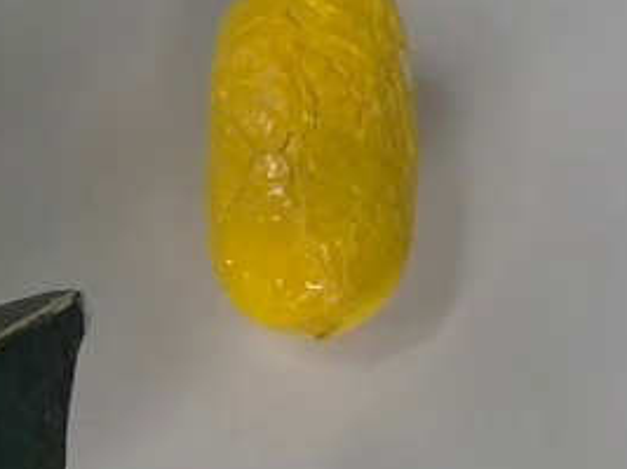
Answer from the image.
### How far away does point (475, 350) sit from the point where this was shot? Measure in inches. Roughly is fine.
8

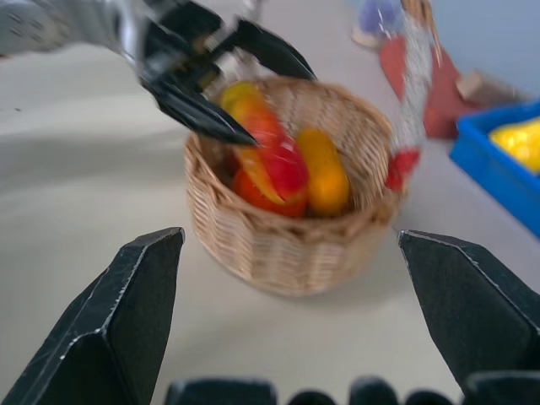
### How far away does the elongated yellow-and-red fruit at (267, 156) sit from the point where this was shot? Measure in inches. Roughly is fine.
10

